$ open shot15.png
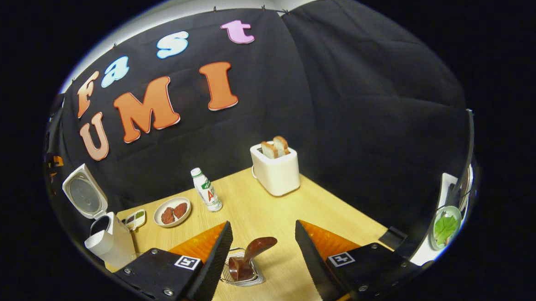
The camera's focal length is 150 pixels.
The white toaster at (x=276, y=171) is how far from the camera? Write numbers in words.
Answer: four hundred sixty-one millimetres
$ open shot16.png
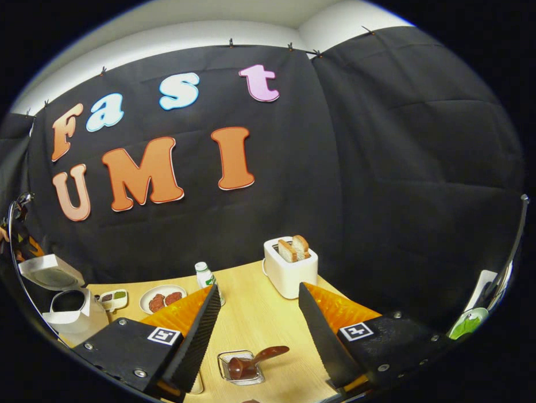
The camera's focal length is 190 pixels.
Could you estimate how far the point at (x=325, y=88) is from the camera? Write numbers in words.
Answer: eight hundred sixty-four millimetres
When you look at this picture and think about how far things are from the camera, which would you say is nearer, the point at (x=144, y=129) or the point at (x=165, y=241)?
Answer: the point at (x=144, y=129)
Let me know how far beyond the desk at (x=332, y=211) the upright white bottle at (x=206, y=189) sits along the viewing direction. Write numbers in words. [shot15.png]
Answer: seventy-four millimetres
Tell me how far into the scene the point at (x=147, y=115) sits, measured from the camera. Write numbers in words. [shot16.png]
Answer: six hundred nine millimetres
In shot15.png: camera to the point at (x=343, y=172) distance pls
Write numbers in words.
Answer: eight hundred thirteen millimetres
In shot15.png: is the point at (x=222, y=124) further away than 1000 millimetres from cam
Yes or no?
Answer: no
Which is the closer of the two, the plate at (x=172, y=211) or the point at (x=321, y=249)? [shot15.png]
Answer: the point at (x=321, y=249)
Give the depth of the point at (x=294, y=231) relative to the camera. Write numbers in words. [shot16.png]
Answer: nine hundred thirty-seven millimetres
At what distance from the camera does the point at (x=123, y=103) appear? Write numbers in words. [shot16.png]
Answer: five hundred forty-two millimetres
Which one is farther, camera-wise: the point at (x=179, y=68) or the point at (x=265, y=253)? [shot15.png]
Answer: the point at (x=179, y=68)
